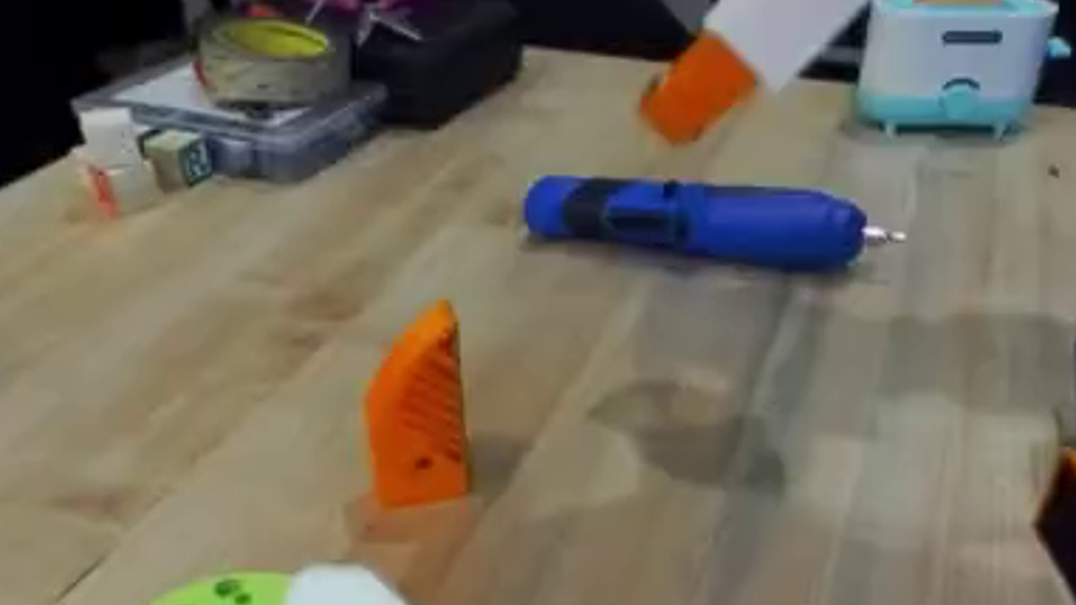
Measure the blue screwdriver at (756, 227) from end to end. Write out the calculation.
True span ≈ 24.1 cm
Endpoints: (523, 209), (901, 239)
Span in the image = √((901 − 523)² + (239 − 209)²) = 379 px
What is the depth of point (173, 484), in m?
0.455
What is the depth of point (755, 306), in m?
0.585
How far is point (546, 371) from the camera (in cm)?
52.9
